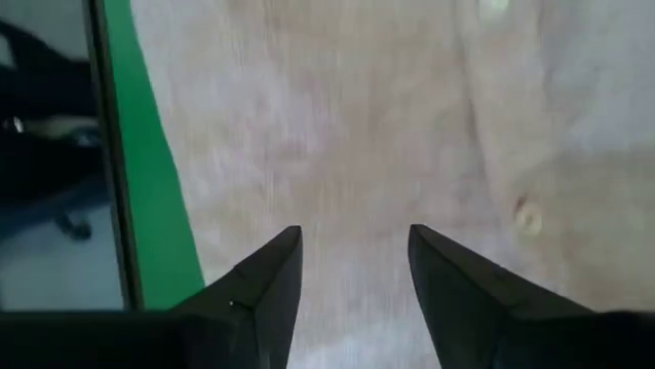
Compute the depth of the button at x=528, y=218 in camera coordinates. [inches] 6.2
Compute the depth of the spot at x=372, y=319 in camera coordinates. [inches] 7.0
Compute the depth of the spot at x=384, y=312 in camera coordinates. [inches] 6.9
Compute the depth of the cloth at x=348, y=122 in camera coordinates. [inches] 7.1
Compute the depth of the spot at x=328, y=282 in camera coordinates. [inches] 7.2
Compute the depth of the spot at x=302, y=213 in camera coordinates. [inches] 7.3
